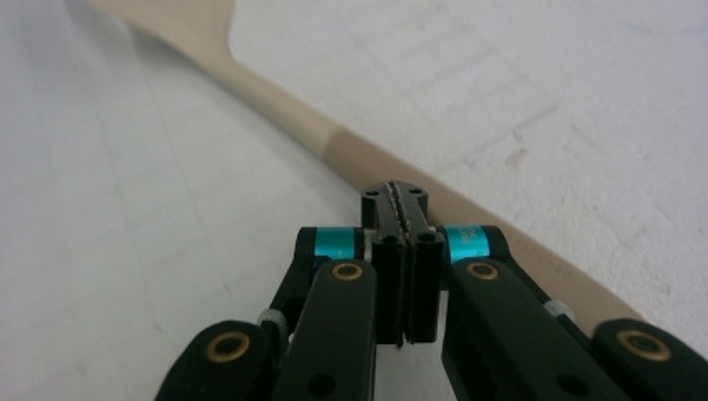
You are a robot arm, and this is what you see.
distance from camera to the spot at pixel column 520, row 122: 14.3cm
the spot at pixel column 239, row 276 → the spot at pixel column 520, row 122 length: 11.9cm
camera range to the spot at pixel column 309, row 86: 16.0cm
